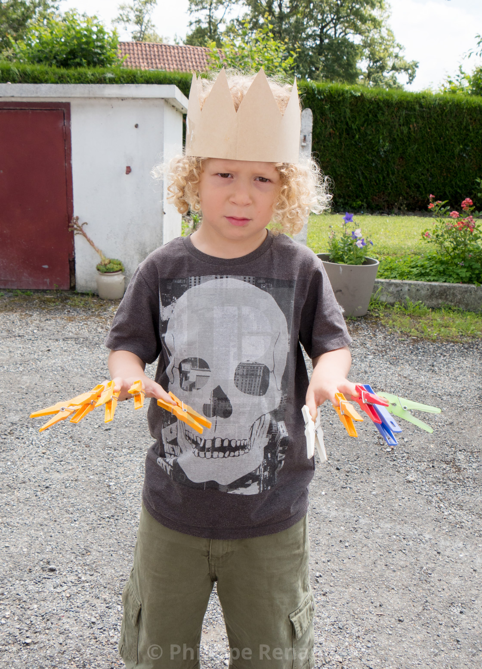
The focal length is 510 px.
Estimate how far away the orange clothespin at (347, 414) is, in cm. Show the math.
Opposite edges: (334, 395), (357, 434)
Physical size ≈ 8.4 cm
Size in pixels = √((357 − 334)² + (434 − 395)²) = 45 px
Depth = focal length × physical size / size in pixels = 510 × 8.4 / 45 = 95.2 cm
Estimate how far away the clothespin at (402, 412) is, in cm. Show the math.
Opposite edges: (376, 393), (440, 412)
Physical size ≈ 12.6 cm
Size in pixels = √((440 − 376)² + (412 − 393)²) = 67 px
Depth = focal length × physical size / size in pixels = 510 × 12.6 / 67 = 95.9 cm
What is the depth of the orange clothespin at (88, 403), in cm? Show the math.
Opposite edges: (104, 385), (70, 422)
Physical size ≈ 9.3 cm
Size in pixels = √((104 − 70)² + (422 − 385)²) = 50 px
Depth = focal length × physical size / size in pixels = 510 × 9.3 / 50 = 94.9 cm
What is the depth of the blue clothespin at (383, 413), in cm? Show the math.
Opposite edges: (362, 385), (397, 432)
Physical size ≈ 10.8 cm
Size in pixels = √((397 − 362)² + (432 − 385)²) = 59 px
Depth = focal length × physical size / size in pixels = 510 × 10.8 / 59 = 93.4 cm
